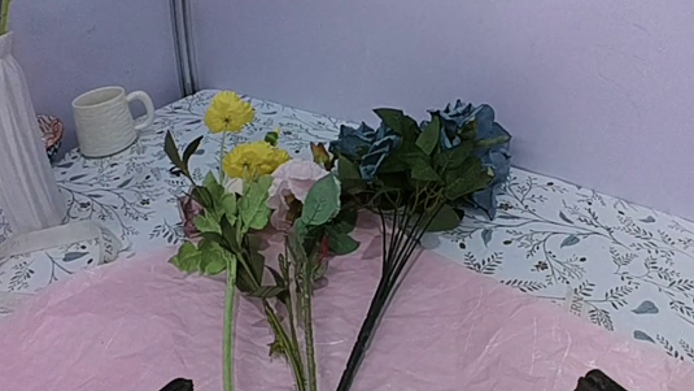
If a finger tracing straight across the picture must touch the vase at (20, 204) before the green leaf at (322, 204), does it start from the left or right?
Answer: left
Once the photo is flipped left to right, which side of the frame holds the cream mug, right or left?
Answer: right
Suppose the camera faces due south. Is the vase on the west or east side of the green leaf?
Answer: east
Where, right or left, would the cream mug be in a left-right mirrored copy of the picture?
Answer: right
